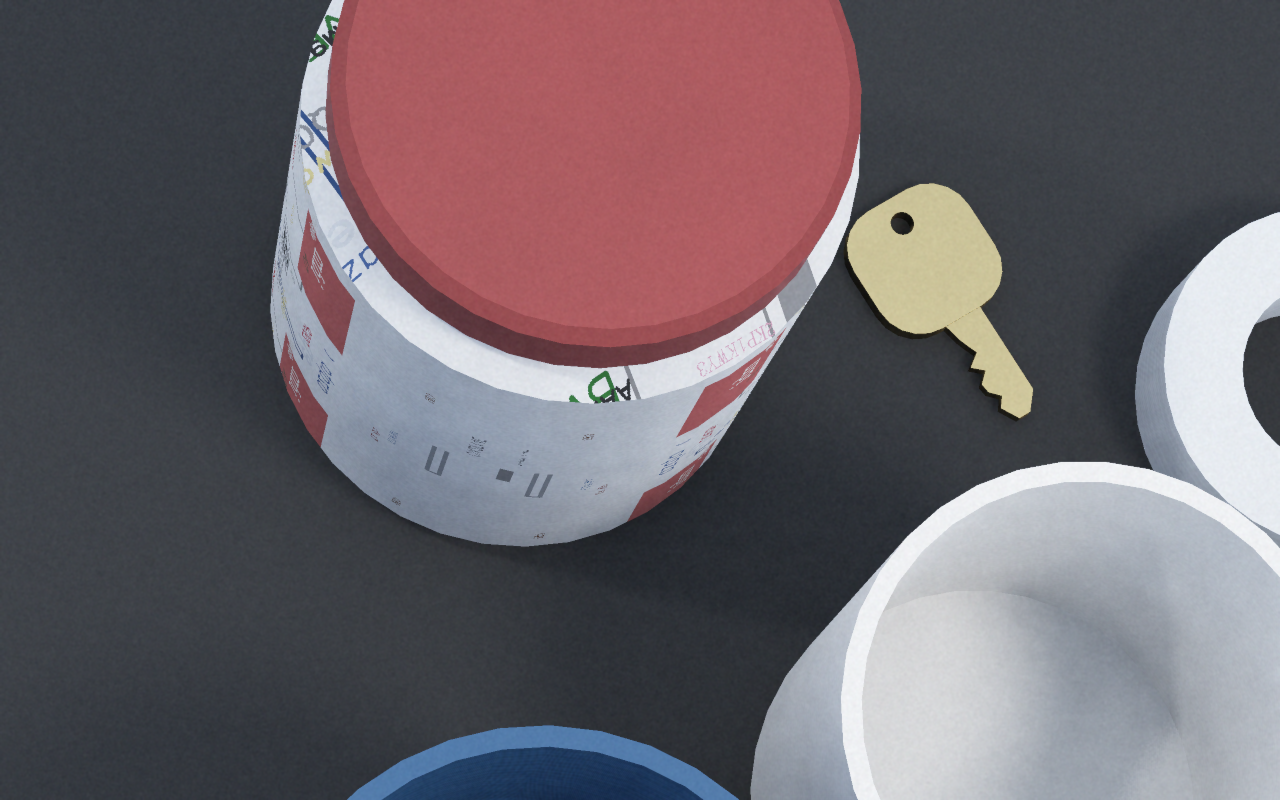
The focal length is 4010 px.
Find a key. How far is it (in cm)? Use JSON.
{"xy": [937, 282], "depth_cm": 67.0}
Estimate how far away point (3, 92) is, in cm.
66.0
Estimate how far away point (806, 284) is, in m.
0.57
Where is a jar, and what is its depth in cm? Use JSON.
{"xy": [553, 244], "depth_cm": 54.3}
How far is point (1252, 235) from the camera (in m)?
0.66
